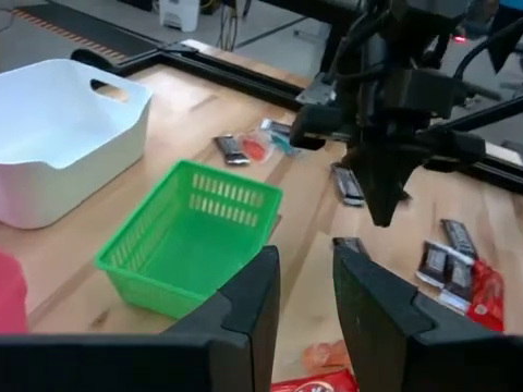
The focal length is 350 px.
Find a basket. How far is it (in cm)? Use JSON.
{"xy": [193, 233], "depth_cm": 36.2}
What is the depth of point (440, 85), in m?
0.281
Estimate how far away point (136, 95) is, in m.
0.420
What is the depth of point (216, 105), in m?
0.598
